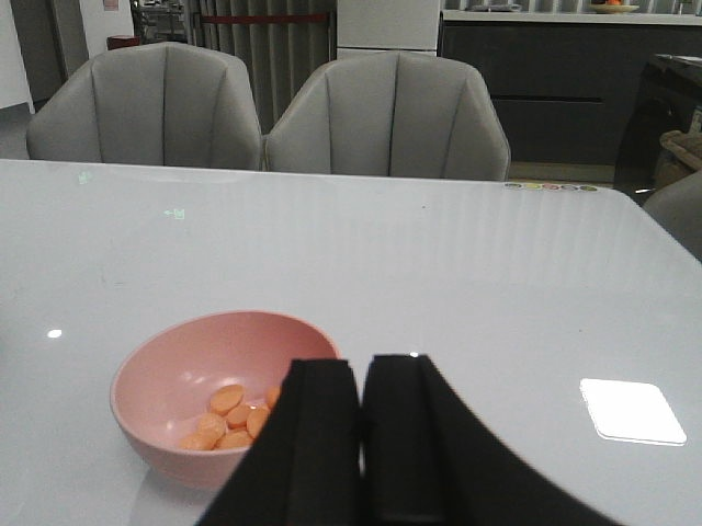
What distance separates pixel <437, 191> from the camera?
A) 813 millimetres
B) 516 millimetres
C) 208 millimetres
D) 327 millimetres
A)
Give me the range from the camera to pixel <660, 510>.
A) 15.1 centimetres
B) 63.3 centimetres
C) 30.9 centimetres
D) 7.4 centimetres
C)
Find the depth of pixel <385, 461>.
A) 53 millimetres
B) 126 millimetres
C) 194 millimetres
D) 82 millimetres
D)
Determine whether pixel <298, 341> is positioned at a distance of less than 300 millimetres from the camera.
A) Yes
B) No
B)
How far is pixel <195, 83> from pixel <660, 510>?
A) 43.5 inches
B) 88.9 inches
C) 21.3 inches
A)
